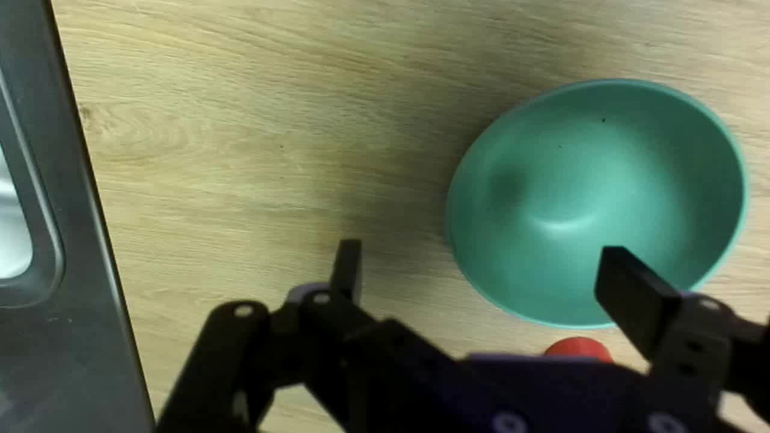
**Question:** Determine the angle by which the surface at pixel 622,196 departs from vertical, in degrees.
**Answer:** 69

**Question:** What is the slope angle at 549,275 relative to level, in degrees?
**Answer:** 68

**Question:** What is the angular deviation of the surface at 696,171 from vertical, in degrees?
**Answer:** 17

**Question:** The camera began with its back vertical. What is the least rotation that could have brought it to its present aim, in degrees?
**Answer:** 61

